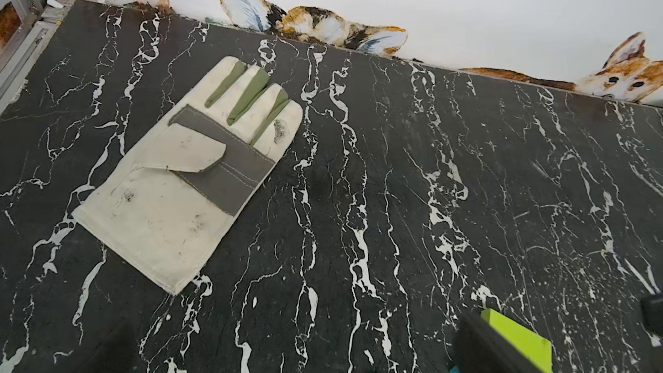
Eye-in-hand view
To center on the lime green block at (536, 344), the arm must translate right.
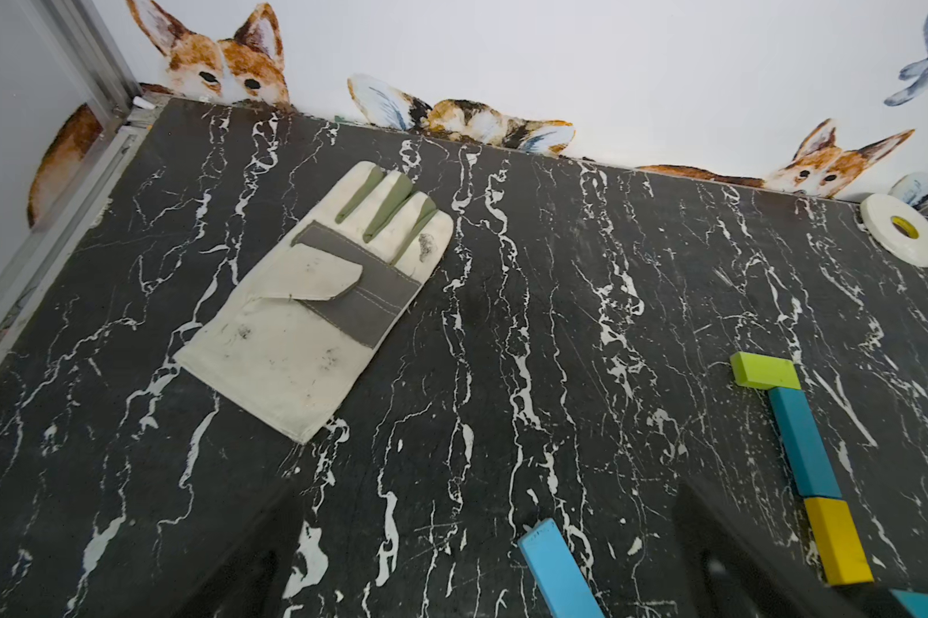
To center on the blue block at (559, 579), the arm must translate right.
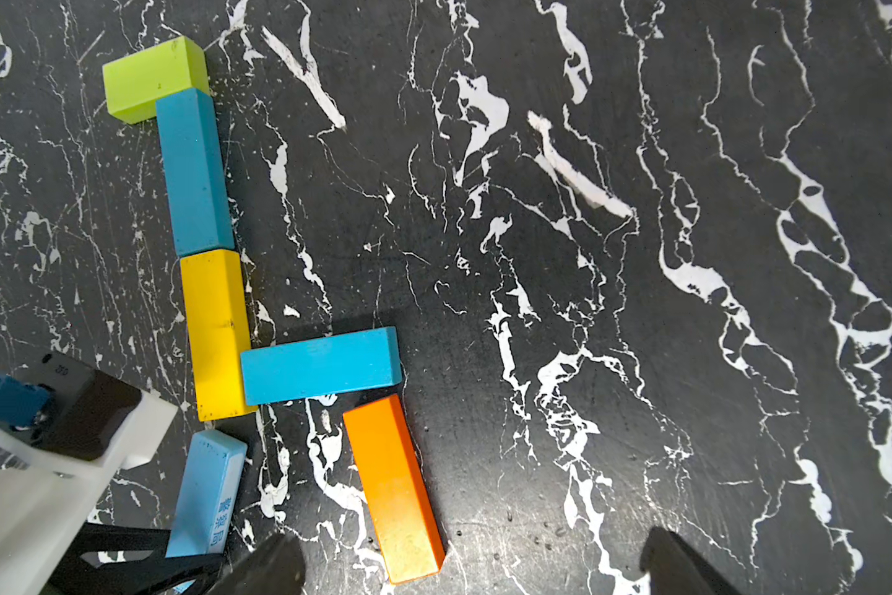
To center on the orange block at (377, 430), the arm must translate left.
